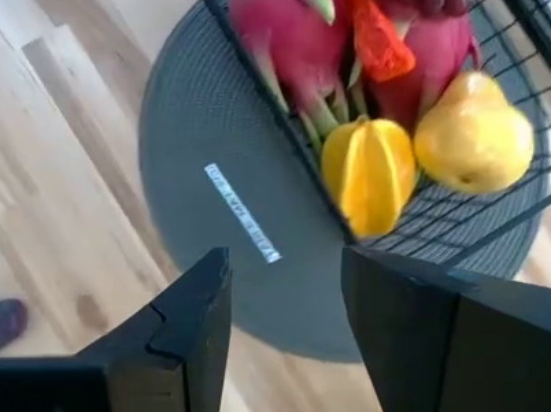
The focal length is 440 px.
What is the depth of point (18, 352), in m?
0.35
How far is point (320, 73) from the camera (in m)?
0.34
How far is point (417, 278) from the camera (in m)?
0.07
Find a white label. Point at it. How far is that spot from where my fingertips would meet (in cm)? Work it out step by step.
Where the fingertips would meet: pixel (290, 263), depth ≈ 10.9 cm
White label: pixel (262, 242), depth ≈ 38.0 cm
Ahead = object depth - fingertip depth = 38.0 - 10.9 = 27.1 cm
Right of the fingertips ≈ 0.2 cm
Down from the fingertips ≈ 2.9 cm
Straight-line distance = √(ahead² + right² + down²) = √(27.1² + 0.2² + 2.9²) = 27.3 cm
